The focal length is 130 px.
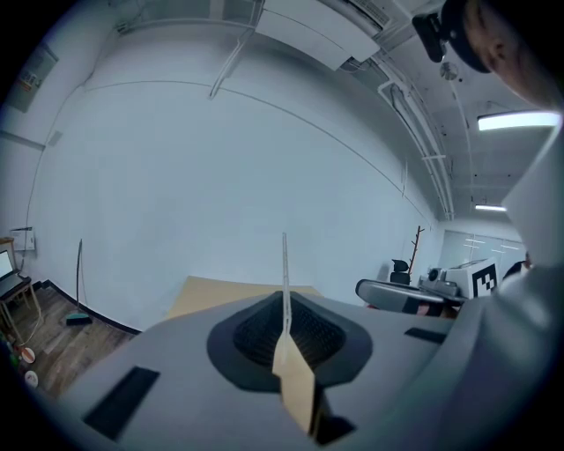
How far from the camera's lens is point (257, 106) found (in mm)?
754

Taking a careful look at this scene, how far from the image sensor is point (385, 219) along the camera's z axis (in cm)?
140.8

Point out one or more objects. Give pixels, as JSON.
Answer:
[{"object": "holder", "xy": [285, 265]}]

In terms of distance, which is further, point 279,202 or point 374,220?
point 374,220

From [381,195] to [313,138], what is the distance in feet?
3.409

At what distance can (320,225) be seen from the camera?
3.460 feet

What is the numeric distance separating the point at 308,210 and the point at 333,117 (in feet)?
3.045

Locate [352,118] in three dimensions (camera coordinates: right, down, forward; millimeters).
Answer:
(738, -1124, 1067)

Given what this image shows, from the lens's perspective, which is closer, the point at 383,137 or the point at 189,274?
the point at 189,274

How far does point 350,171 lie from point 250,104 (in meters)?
0.999

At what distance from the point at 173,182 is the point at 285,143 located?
794 millimetres

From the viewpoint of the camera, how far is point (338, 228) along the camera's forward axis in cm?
112.8

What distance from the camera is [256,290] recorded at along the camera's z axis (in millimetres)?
835

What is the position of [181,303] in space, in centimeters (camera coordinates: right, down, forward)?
(-48.9, 37.7, 49.8)

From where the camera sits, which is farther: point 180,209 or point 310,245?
point 310,245

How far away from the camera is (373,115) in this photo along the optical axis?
1.188 metres

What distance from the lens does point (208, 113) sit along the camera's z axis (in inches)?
25.54

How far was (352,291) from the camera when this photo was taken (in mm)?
1333
